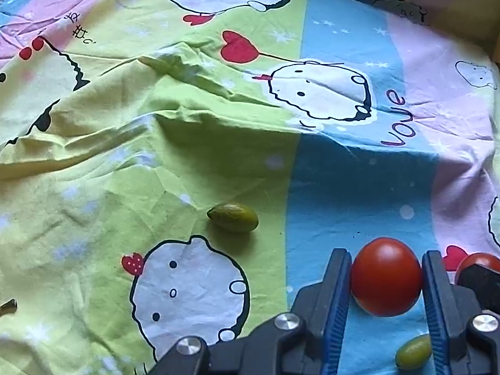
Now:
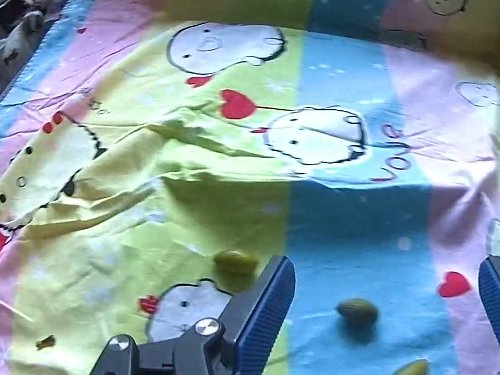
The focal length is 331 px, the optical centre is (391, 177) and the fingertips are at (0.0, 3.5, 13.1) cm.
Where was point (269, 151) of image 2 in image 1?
[274, 100]
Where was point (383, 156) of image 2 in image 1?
[389, 121]
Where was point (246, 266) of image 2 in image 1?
[245, 224]
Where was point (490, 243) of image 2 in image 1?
[490, 221]
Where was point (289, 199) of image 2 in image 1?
[296, 153]
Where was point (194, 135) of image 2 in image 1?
[191, 73]
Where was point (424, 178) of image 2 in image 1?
[431, 148]
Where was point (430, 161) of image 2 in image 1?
[433, 132]
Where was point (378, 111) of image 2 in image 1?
[382, 75]
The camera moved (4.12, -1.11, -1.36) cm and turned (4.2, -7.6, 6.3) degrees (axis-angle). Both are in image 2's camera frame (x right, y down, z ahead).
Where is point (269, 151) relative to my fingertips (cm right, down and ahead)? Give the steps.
In image 1: (274, 100)
Lens distortion: small
With the camera's turn undone = (274, 100) rotated by (-4.2, 7.6, -6.3) degrees = (317, 138)
Disparity in x = 317 - 269 = 48 px
Pixels from centre = 317 - 391 = -74 px
Depth = (focal length · move right - pixels from centre · move ahead) / disparity = (331 · 4.12 - (-74) · (-1.36)) / 48 = (1363.72 - 100.64) / 48 = 1263.08 / 48 = 26.3 cm
Right of the camera ≈ -10.1 cm
Down from the camera ≈ -2.1 cm
From the fingertips = (right, down, depth) - fingertips = (-10.1, -2.1, 26.3) - (0.0, 3.5, 13.1) = (-10.1, -5.6, 13.2) cm
Would the fingertips close on that exact spot? no
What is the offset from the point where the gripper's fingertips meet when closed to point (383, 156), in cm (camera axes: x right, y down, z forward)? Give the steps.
In image 1: (389, 121)
Lens distortion: small
With the camera's turn undone = (389, 121) rotated by (-4.2, 7.6, -6.3) degrees = (428, 144)
Disparity in x = 428 - 383 = 45 px
Pixels from centre = 428 - 391 = 37 px
Depth = (focal length · move right - pixels from centre · move ahead) / disparity = (331 · 4.12 - 37 · (-1.36)) / 45 = (1363.72 - (-50.32)) / 45 = 1414.04 / 45 = 31.4 cm
Right of the camera = (x - centre x) · depth / focal length = (383 - 391) · 31.4 / 331 = -0.8 cm
Down from the camera = (y - centre y) · depth / focal length = (156 - 177) · 31.4 / 331 = -2.0 cm
From the fingertips = (right, down, depth) - fingertips = (-0.8, -2.0, 31.4) - (0.0, 3.5, 13.1) = (-0.8, -5.5, 18.3) cm
Would the fingertips close on that exact spot? no
